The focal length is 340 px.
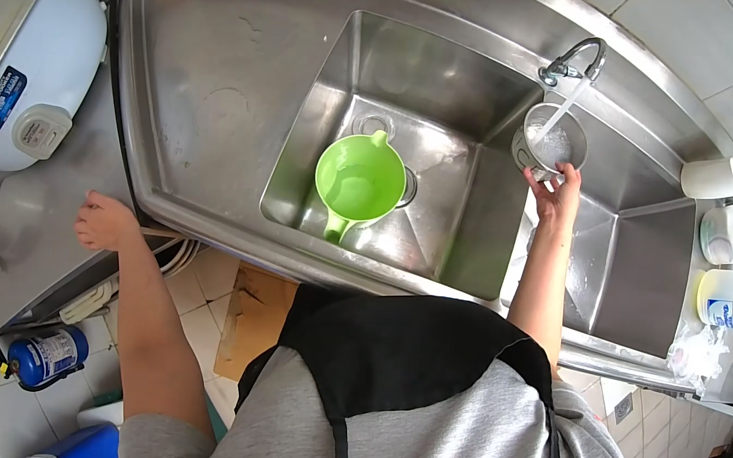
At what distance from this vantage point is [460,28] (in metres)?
0.561

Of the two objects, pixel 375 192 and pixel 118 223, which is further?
pixel 375 192

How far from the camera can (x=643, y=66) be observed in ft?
1.381

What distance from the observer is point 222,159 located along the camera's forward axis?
0.503m

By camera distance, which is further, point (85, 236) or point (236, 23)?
point (236, 23)

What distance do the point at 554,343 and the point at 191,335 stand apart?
4.462 ft

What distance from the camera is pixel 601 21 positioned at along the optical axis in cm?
40.6

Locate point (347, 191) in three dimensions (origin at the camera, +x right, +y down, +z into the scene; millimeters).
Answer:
(-46, -93, 827)

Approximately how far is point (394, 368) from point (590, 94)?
68.1 centimetres

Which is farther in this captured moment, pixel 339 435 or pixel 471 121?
pixel 471 121

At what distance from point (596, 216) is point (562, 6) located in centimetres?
69.2

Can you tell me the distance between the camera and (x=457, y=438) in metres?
0.190

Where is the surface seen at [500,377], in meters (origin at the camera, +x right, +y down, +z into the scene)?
(0.106, 0.117, 0.231)

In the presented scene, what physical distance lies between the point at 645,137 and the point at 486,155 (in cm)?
45.0

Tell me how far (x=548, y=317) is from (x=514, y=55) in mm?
496

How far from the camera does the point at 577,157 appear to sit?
487 millimetres

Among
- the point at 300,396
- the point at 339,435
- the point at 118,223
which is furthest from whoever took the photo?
the point at 118,223

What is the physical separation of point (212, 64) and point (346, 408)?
60.0 centimetres

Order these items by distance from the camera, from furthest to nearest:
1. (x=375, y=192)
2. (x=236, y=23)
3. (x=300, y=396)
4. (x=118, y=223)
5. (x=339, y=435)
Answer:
(x=375, y=192), (x=236, y=23), (x=118, y=223), (x=300, y=396), (x=339, y=435)

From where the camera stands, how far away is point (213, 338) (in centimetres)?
125.5

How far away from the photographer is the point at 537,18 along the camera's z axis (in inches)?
18.88

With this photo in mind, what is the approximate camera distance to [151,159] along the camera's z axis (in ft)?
1.574

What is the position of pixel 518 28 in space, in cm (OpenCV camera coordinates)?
(30.7, -40.7, 53.9)
